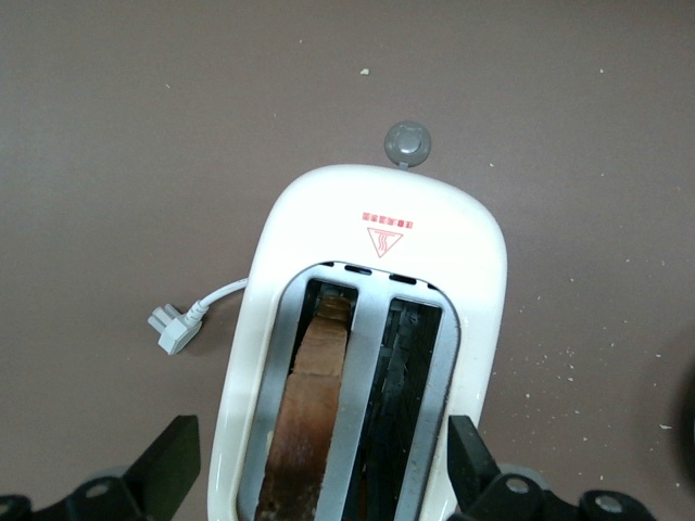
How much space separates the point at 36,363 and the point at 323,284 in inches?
12.67

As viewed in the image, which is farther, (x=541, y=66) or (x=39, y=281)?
(x=39, y=281)

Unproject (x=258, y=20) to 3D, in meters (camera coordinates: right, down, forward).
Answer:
(-0.079, -0.211, 0.359)

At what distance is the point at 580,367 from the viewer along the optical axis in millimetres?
358

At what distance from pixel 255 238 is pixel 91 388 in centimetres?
20.2

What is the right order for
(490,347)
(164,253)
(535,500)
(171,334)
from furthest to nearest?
1. (164,253)
2. (171,334)
3. (490,347)
4. (535,500)

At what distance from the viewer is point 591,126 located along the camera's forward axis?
35.1 cm

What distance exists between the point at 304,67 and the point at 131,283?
0.794 feet

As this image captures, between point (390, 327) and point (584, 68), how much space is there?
0.969 ft

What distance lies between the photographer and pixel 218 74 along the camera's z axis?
1.189ft

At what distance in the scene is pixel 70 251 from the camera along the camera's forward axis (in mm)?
373

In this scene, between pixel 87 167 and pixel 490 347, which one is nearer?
pixel 490 347

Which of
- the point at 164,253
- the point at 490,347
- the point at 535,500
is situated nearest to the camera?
the point at 535,500

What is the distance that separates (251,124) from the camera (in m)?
0.363

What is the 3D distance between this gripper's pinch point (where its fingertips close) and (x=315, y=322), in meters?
0.054

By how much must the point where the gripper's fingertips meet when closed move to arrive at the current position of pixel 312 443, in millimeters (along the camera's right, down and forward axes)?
(-2, -5, -30)

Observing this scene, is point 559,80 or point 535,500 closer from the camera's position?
point 535,500

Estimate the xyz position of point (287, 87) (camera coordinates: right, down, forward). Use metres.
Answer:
(-0.055, -0.153, 0.360)

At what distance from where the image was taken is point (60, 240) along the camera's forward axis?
0.373 m

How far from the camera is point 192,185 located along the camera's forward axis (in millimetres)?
366

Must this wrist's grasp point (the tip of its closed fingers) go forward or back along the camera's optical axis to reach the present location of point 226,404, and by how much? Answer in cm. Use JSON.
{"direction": "forward", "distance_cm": 4.4}

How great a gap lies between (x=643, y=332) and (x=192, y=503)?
422 millimetres

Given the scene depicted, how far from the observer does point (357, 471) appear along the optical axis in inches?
8.60

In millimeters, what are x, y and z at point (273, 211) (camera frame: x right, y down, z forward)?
(-38, -27, 207)

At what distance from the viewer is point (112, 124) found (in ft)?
1.206

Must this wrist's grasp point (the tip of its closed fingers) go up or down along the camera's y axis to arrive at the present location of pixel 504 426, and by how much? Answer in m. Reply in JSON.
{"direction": "down", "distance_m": 0.077}

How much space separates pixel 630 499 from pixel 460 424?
0.168ft
